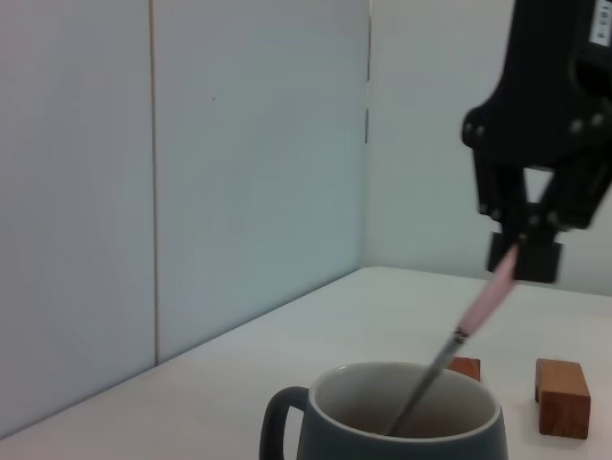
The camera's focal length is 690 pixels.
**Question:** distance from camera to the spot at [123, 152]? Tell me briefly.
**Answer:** It's 50.9 centimetres away.

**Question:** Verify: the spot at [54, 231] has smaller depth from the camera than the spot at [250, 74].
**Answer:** Yep.

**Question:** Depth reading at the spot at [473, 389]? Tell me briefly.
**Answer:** Looks like 28.5 centimetres.

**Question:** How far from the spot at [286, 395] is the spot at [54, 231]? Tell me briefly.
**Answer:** ~21.3 centimetres

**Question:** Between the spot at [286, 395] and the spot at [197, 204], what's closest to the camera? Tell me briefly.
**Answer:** The spot at [286, 395] is nearer.

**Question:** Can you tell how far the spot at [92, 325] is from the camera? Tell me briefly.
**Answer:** The spot at [92, 325] sits about 50.1 centimetres away.

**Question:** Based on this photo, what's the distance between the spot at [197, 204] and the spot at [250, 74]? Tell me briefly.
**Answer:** 14.1 centimetres or so.

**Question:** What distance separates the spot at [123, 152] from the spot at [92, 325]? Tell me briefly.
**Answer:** My estimate is 12.7 centimetres.

